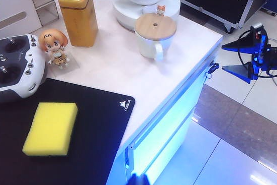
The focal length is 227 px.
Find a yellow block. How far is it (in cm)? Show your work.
Pixel: (51, 128)
Edge pixels: (43, 155), (56, 102)
Size in the image = √((56 − 43)² + (155 − 102)²) = 55 px
Real size ≈ 10.3 cm
Distance from the camera = focal length × real size / size in the image = 227 × 10.3 / 55 = 42.5 cm
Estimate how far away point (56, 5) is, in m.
0.713
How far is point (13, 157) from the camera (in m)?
0.410
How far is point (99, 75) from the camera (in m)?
0.551
